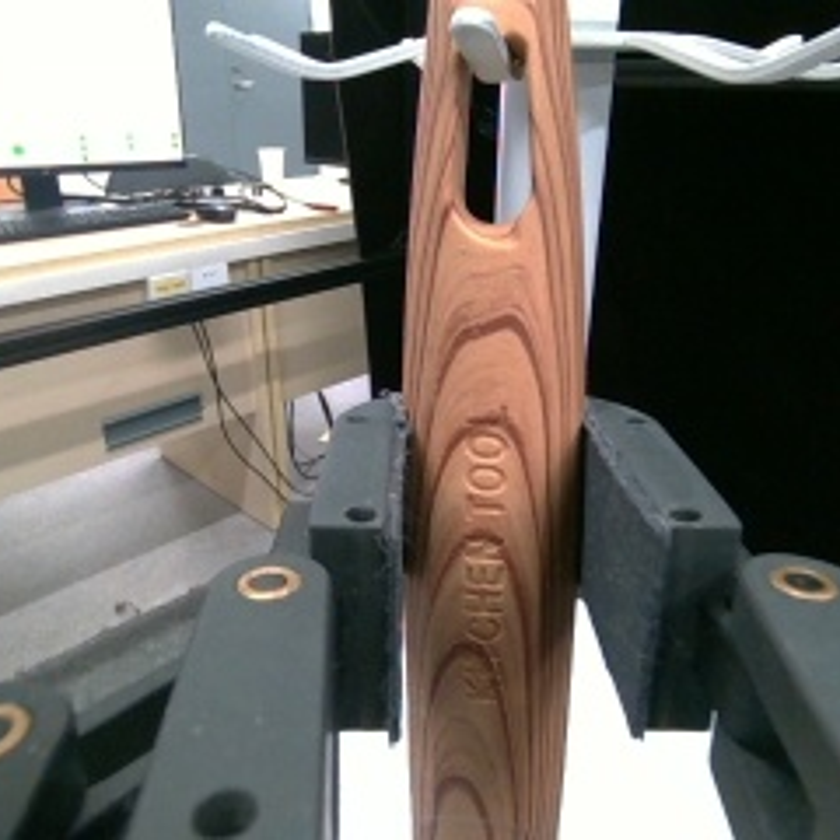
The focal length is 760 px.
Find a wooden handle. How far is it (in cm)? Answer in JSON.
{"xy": [495, 306], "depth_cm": 9.5}
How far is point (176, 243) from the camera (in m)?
1.431
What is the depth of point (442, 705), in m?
0.109
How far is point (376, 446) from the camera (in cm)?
9.4
